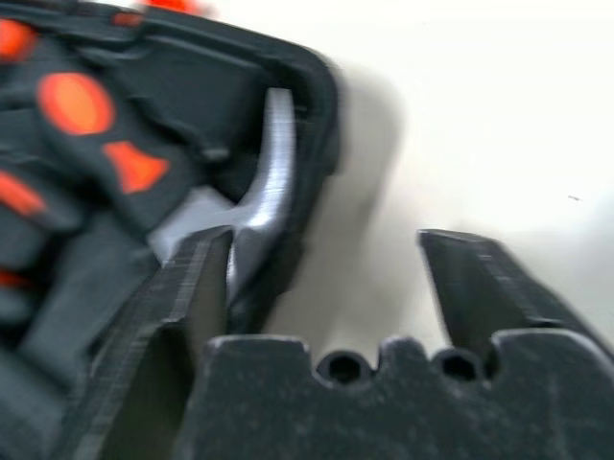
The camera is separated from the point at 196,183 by 0.128 metres.
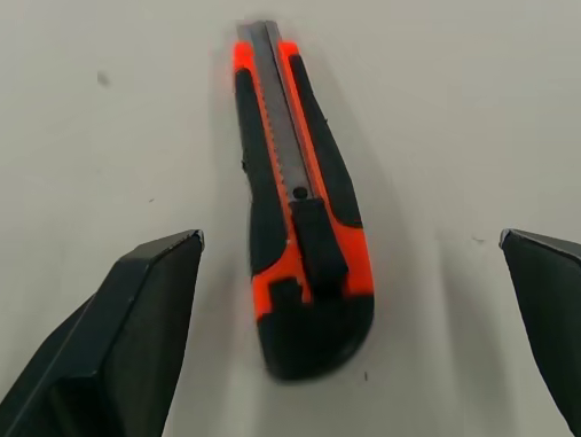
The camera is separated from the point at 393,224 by 0.164 metres.
